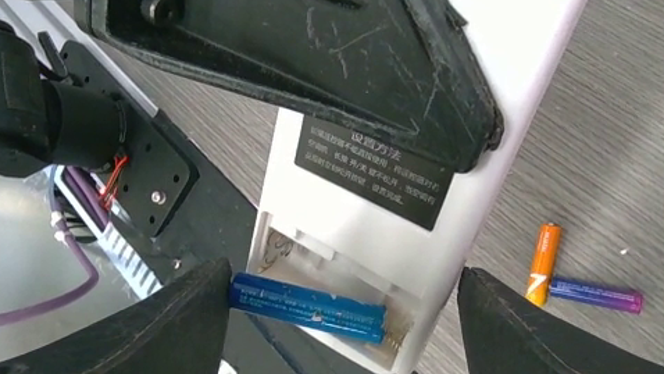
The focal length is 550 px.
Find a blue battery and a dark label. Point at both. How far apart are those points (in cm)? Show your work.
Blue battery: pixel (263, 296), depth ≈ 14.1 cm
Dark label: pixel (409, 185), depth ≈ 11.8 cm
Difference in the image plane ≈ 4.5 cm
Depth difference = 14.1 - 11.8 = 2.3 cm
Total distance = √(difference in the image plane² + depth difference²) = √(4.5² + 2.3²) = 5.1 cm
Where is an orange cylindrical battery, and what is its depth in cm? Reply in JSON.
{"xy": [550, 234], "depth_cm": 27.8}
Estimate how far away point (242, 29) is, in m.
0.109
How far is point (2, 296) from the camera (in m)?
0.530
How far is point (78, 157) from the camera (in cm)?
40.6
